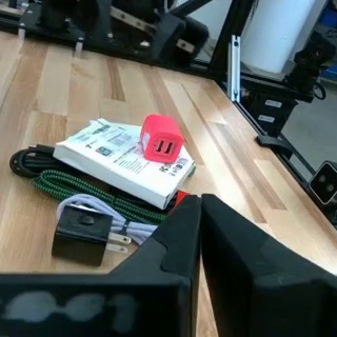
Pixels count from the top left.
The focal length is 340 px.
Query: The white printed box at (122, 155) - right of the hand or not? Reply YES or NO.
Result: NO
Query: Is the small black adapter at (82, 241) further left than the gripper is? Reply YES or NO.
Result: YES
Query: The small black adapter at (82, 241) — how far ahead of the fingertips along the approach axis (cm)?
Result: approx. 11.2 cm
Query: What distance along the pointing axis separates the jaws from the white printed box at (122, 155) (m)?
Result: approx. 0.211 m
